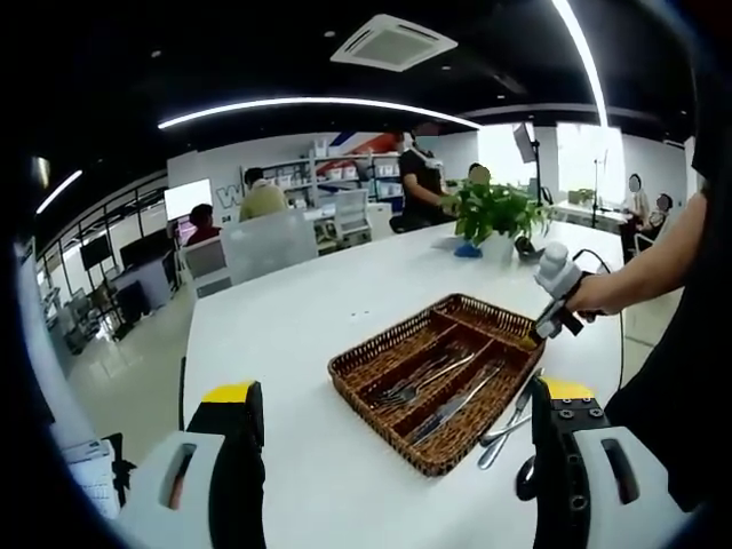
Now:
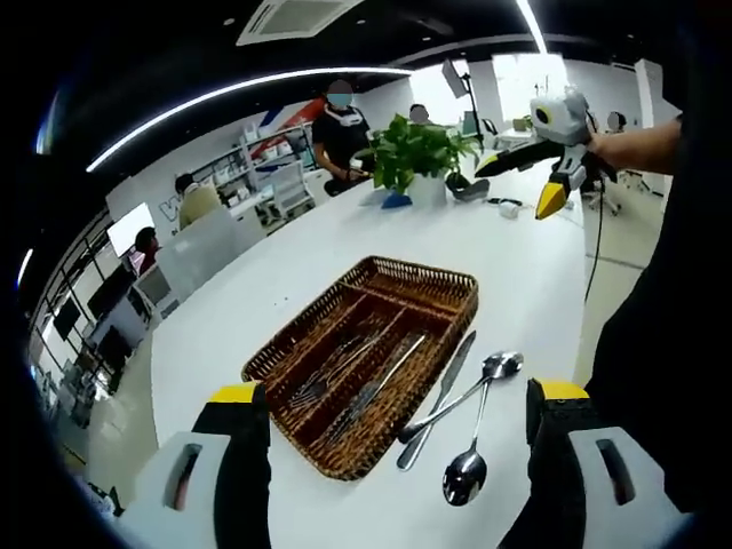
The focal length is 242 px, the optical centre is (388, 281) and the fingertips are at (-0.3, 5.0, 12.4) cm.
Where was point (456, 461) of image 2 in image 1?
[526, 465]
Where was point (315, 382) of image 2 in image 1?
[403, 388]
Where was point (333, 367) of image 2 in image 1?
[421, 379]
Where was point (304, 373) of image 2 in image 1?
[392, 379]
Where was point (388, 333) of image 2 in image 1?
[477, 358]
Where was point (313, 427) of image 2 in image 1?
[404, 425]
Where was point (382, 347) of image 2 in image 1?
[469, 368]
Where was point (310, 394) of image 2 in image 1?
[398, 397]
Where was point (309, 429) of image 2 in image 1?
[400, 426]
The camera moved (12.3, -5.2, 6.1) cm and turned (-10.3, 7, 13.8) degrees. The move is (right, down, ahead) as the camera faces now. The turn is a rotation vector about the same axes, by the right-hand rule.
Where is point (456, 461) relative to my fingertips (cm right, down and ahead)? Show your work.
In image 1: (526, 465)
Lens distortion: too large to triangulate
Depth ~ 20.2 cm
Right of the camera ~ 7.4 cm
Down from the camera ~ 19.6 cm
Offset = (right, down, depth) - fingertips = (7.4, 19.6, 20.2) - (-0.3, 5.0, 12.4) = (7.7, 14.6, 7.8) cm
Would closing now pinch that exact spot? no
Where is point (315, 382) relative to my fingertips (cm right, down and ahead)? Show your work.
In image 1: (403, 388)
Lens distortion: too large to triangulate
Depth ~ 33.8 cm
Right of the camera ~ -11.4 cm
Down from the camera ~ 15.6 cm
Offset = (right, down, depth) - fingertips = (-11.4, 15.6, 33.8) - (-0.3, 5.0, 12.4) = (-11.1, 10.6, 21.4) cm
Would closing now pinch that exact spot? no
